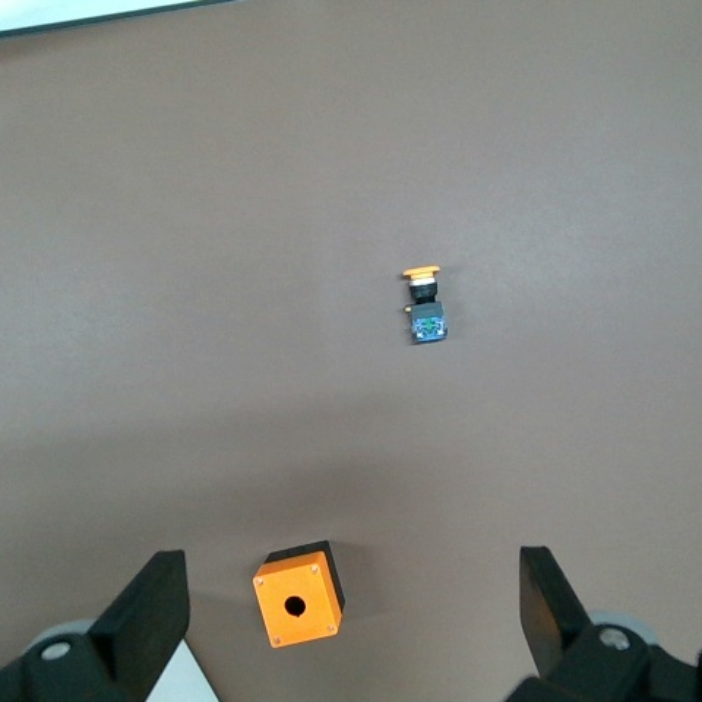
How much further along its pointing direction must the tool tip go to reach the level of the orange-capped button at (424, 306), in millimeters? 430 millimeters
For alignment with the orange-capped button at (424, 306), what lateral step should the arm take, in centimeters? right 5.0 centimeters
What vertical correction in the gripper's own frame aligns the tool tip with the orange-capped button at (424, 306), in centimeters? up 5.9 centimeters
